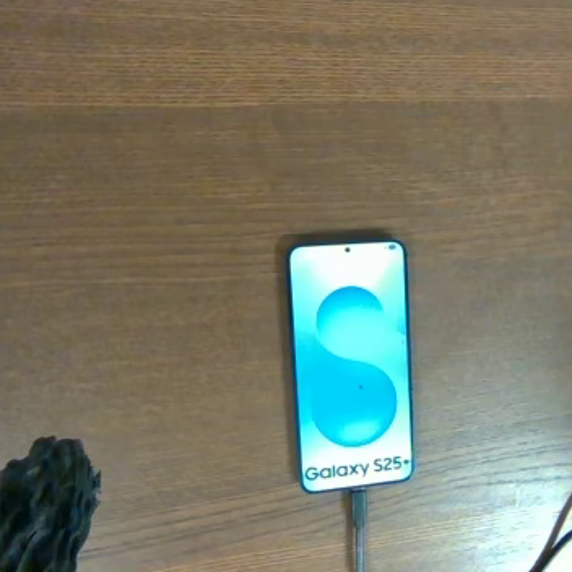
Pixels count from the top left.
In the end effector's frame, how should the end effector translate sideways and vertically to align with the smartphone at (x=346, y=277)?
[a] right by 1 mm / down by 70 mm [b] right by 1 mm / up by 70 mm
a
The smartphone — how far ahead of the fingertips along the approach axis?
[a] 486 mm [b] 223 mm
b
